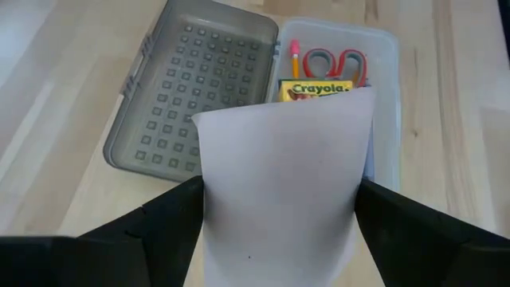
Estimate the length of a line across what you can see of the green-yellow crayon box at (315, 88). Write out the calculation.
Physical size ~ 7.6 cm
Endpoints: (279, 91), (353, 86)
Size in the image = sqrt((353 - 279)**2 + (91 - 86)**2) = 74 px
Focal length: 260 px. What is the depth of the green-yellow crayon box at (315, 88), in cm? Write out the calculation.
Depth = focal length * physical size / size in the image = 260 * 7.6 / 74 = 26.7 cm
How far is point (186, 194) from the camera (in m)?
0.086
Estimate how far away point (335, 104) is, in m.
0.093
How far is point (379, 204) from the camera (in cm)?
8.6
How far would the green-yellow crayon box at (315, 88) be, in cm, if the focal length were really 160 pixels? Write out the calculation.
Depth = focal length * physical size / size in the image = 160 * 7.6 / 74 = 16.4 cm
